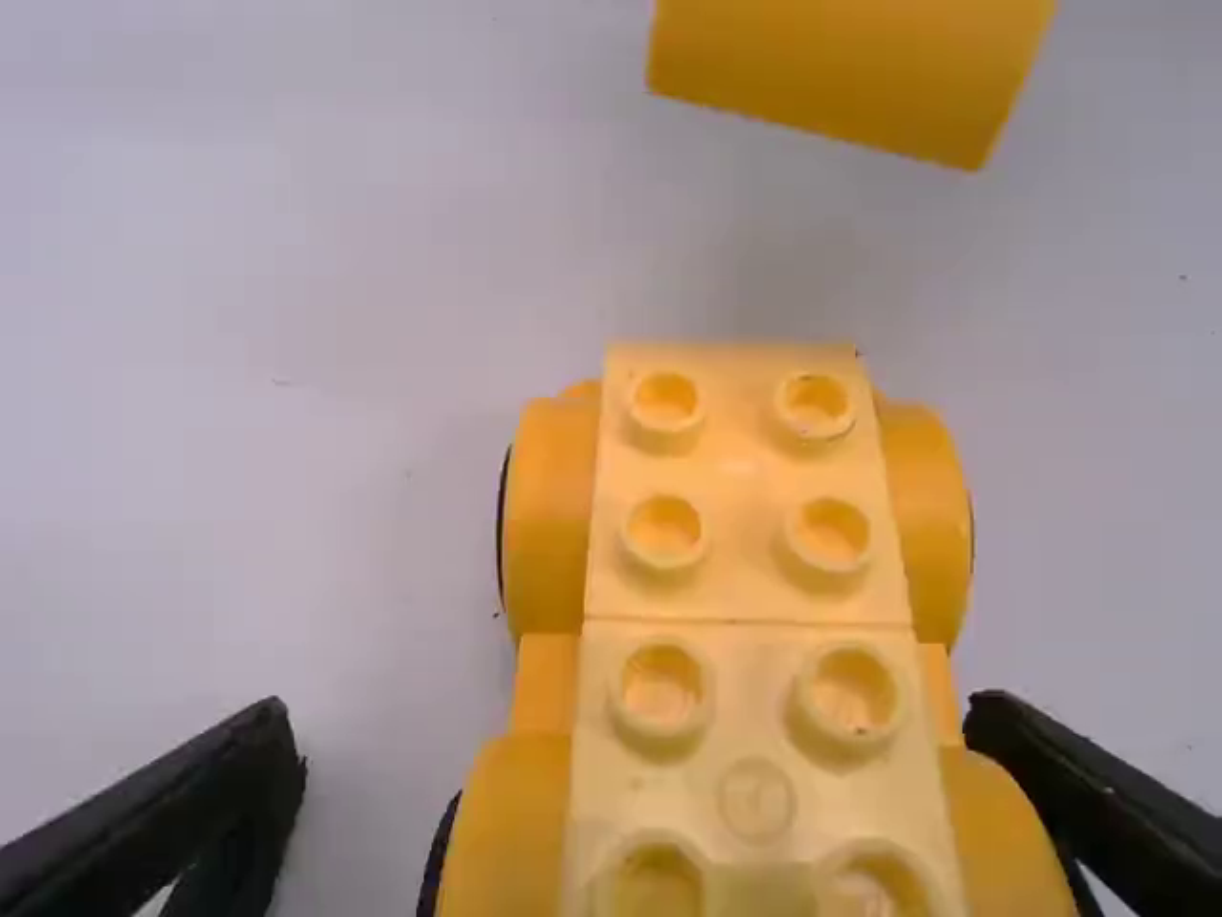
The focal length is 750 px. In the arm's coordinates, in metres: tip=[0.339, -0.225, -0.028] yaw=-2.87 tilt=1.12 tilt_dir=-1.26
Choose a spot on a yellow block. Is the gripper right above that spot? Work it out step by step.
Yellow block: at (913, 77)
Spot straight below the gripper: (631, 736)
Gap right in the image ≈ 0.033 m
Gap up in the image ≈ 0.041 m
Image right, in the arm's axes = (cos(yaw), sin(yaw)) = (cos(-2.87), sin(-2.87)) = (-0.963, -0.268)
Image up, in the arm's axes = (-sin(yaw), cos(yaw)) = (0.268, -0.963)
Move = gap right · image right + gap up · image up = 0.033 · (-0.963, -0.268) + 0.041 · (0.268, -0.963) = (-0.021, -0.048) m
Target = tip + move = (0.339, -0.225) + (-0.021, -0.048) = (0.318, -0.273) m
Distance to move = √((-0.021)² + (-0.048)²) = 0.052 m
Lined up (within 0.02 m)? 0.052 ≥ 0.02, so no
